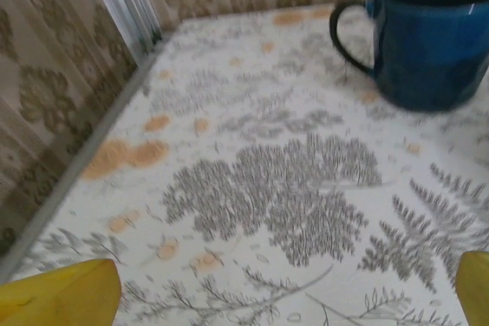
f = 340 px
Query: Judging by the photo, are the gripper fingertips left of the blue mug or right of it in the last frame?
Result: left
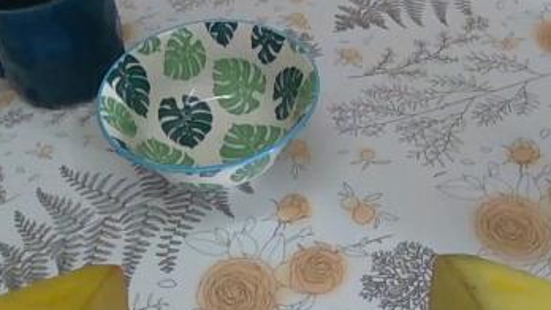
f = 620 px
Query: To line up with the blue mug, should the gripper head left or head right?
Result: left
